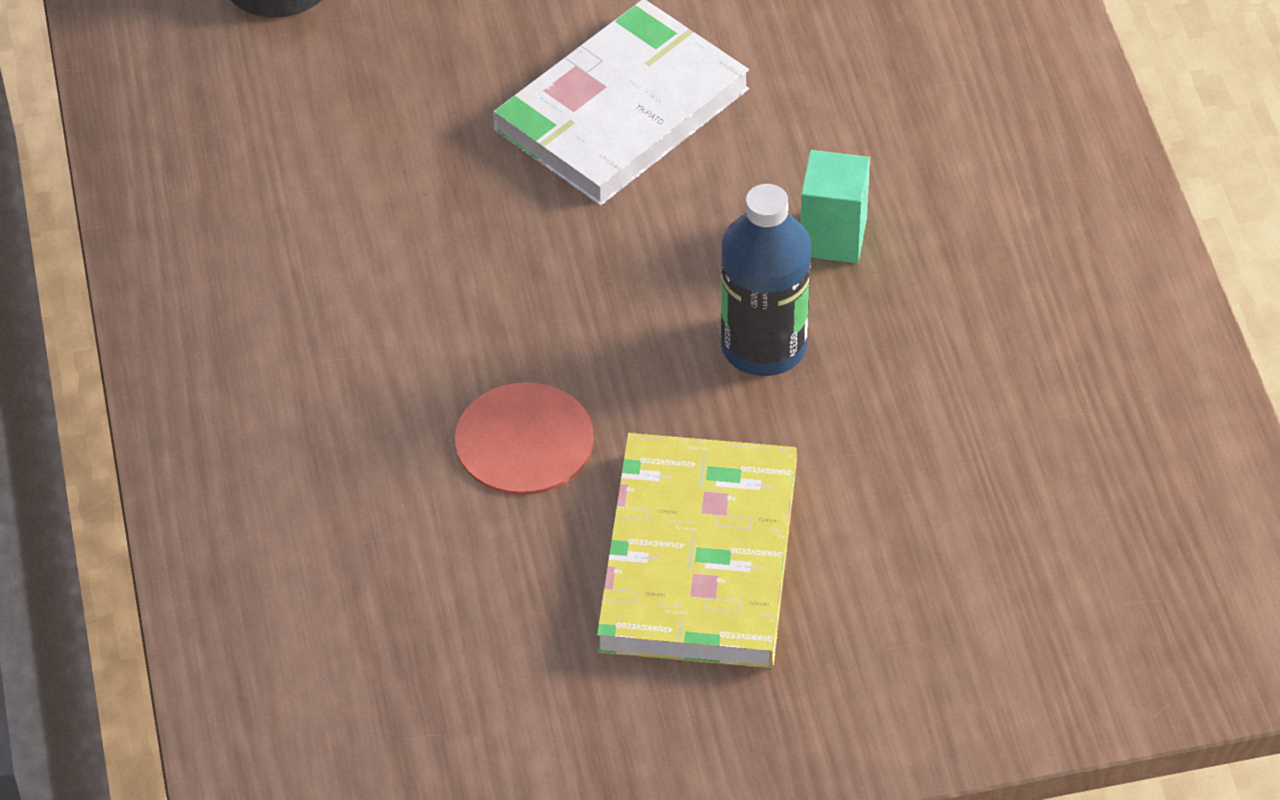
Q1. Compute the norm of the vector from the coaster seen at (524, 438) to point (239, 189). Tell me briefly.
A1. Just about 0.3 meters.

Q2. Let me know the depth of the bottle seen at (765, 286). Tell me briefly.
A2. Close to 2.6 meters.

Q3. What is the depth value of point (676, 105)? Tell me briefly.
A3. The depth is 2.8 meters.

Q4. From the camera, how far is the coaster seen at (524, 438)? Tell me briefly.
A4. Roughly 2.6 meters from the viewpoint.

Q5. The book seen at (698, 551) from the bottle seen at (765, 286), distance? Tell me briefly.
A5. Looks like 0.2 meters.

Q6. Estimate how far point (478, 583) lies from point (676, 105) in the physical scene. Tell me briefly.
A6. Approximately 0.5 meters.

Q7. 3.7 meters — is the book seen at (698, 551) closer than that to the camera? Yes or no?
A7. yes

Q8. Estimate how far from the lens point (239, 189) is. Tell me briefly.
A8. Maybe 2.8 meters.

